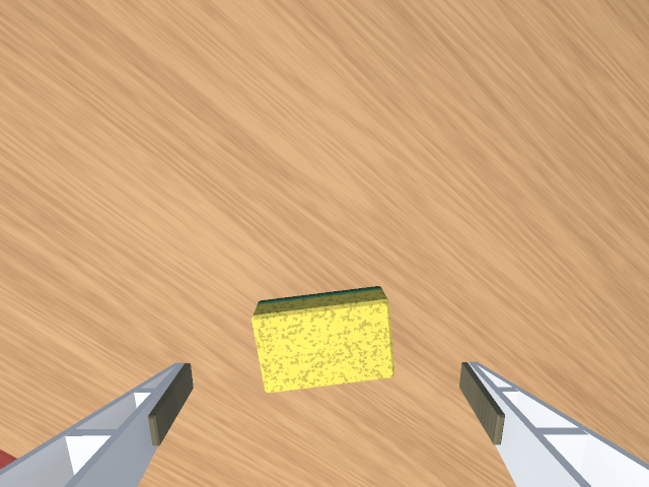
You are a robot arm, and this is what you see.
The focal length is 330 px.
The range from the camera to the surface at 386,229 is 21.6 centimetres.
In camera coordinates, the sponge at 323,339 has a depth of 20.5 centimetres.
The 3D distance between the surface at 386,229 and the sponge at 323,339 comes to 8.1 centimetres.
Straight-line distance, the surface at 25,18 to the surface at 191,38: 9.0 centimetres.
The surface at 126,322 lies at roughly 22.5 centimetres from the camera.
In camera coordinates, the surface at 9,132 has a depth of 19.5 centimetres.
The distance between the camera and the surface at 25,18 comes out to 18.2 centimetres.
